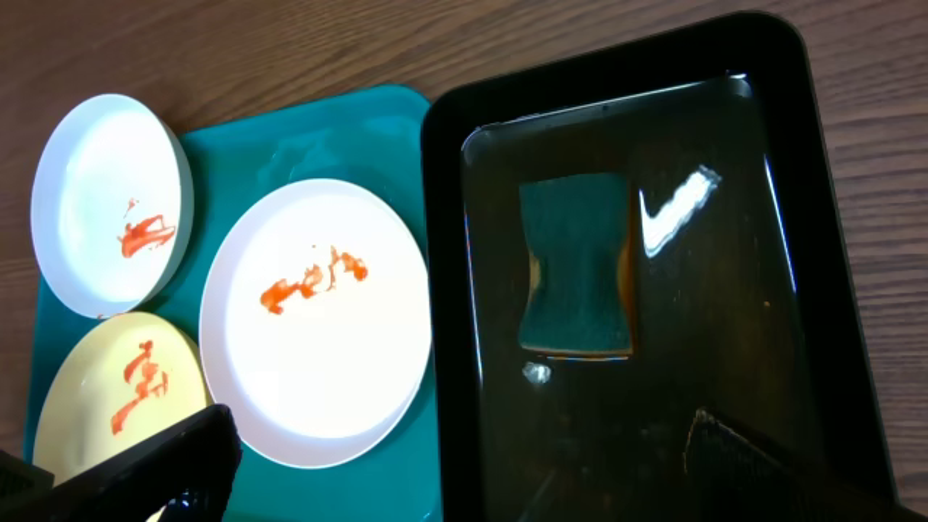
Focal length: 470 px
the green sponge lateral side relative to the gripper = right
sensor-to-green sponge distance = 246 millimetres
